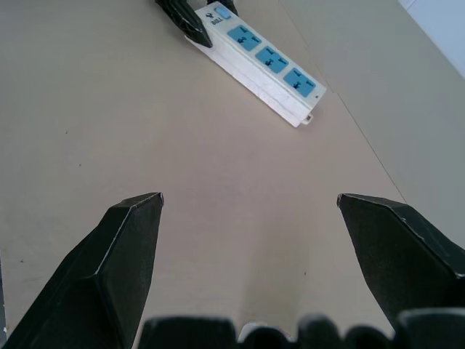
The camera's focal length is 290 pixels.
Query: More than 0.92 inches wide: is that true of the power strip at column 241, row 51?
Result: yes
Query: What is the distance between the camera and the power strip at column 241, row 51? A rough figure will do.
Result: 32 centimetres
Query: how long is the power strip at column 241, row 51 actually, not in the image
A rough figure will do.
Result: 16 centimetres
